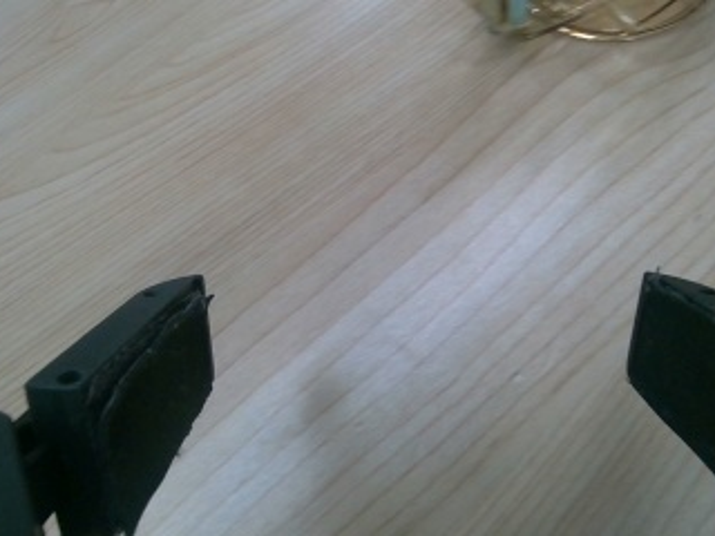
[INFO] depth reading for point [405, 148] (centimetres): 16
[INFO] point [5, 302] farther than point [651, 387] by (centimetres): 7
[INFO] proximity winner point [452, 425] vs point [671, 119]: point [452, 425]
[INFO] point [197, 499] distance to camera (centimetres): 13
